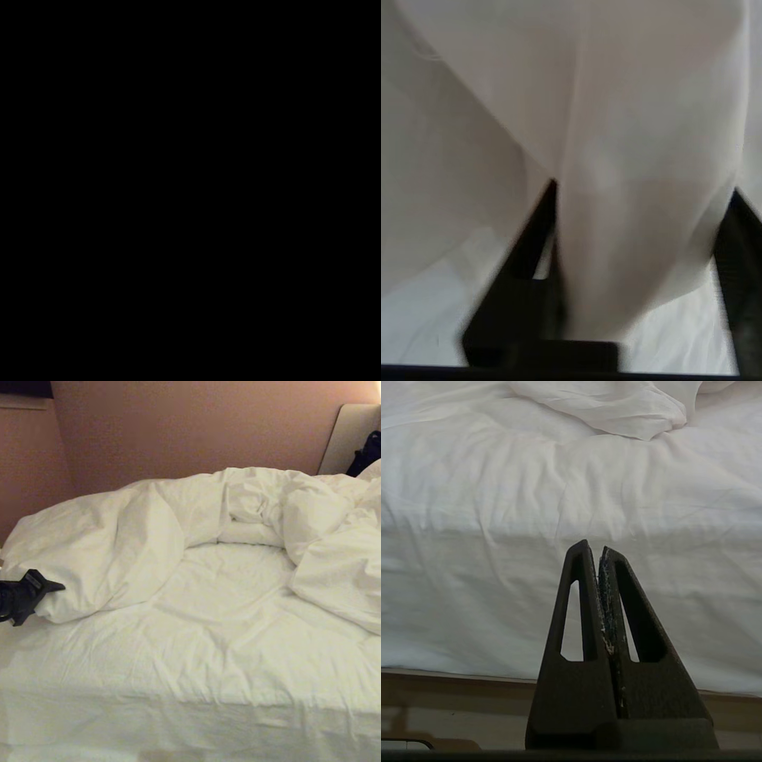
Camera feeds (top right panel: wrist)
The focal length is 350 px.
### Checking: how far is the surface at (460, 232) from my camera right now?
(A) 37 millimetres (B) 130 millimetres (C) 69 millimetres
(B)

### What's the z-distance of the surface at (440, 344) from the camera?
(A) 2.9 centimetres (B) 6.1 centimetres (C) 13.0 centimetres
(C)

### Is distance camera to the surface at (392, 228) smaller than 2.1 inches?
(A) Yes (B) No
(B)

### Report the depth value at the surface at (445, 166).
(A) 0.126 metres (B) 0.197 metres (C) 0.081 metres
(A)

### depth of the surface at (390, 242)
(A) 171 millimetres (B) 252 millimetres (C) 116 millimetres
(C)

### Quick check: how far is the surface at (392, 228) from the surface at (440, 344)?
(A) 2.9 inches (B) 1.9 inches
(B)

